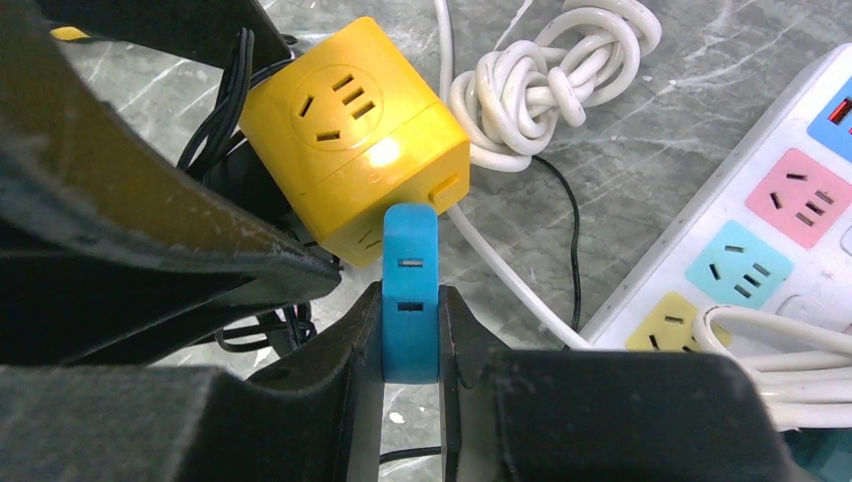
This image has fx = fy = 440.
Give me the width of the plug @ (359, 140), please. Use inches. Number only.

2.2

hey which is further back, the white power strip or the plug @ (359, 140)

white power strip

